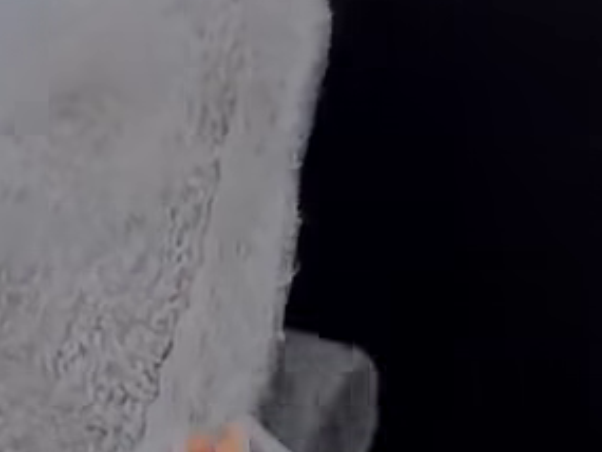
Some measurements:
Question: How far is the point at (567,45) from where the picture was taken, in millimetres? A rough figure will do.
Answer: 176

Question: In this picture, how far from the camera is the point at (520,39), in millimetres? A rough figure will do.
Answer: 179

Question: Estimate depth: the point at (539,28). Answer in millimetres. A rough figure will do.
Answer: 179

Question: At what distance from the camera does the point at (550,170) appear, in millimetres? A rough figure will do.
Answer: 169

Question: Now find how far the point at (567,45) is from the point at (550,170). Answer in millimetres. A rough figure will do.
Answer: 22

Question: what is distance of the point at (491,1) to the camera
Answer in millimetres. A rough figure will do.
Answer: 183

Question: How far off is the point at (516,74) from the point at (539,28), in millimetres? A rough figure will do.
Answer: 9

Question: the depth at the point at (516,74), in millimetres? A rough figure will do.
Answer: 176

